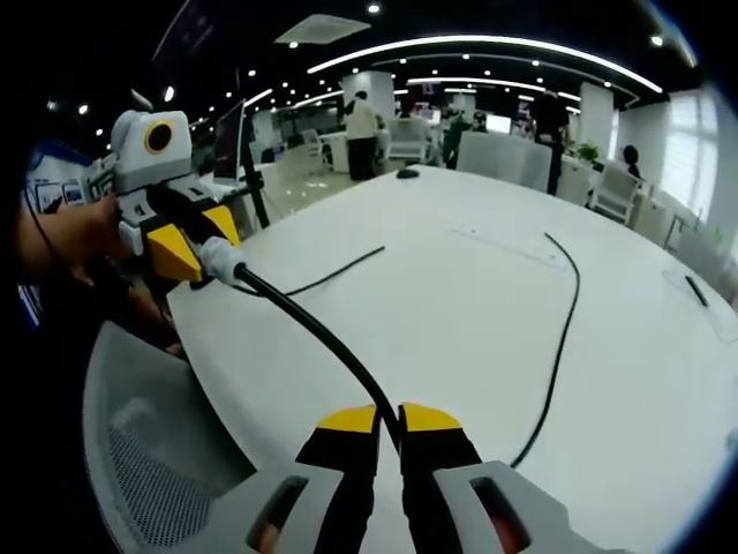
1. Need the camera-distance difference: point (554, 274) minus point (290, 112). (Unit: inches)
-165.4
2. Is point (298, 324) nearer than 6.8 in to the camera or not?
no
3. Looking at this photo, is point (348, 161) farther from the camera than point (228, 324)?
yes
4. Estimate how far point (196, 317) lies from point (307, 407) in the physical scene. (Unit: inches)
12.1
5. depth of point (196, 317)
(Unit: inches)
14.7
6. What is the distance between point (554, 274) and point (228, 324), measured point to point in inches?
24.3
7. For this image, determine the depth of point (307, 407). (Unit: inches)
9.8
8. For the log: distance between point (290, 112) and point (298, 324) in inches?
254.0
